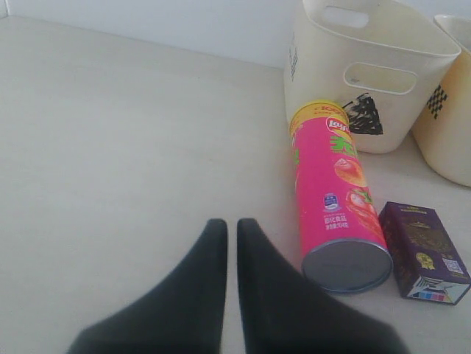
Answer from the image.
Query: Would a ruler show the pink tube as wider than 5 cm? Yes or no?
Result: yes
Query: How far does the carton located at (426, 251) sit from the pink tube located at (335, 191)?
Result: 8.8 cm
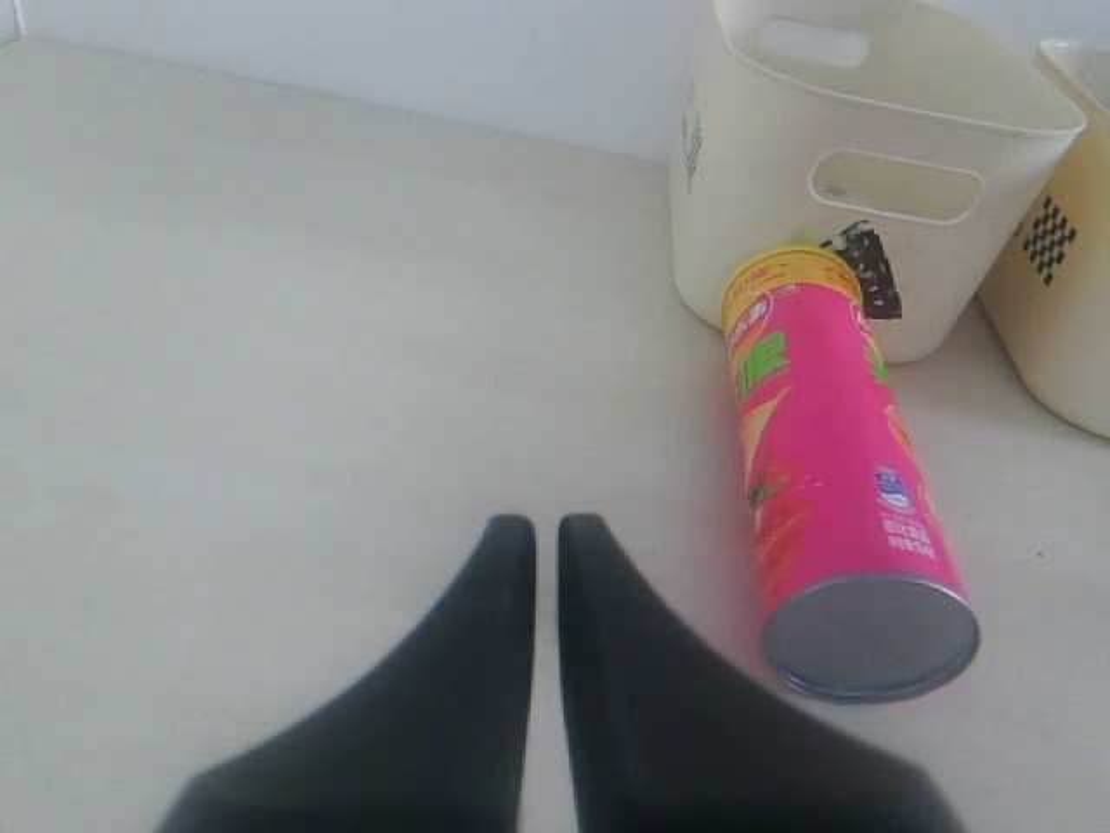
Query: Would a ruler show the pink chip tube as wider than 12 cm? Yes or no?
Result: no
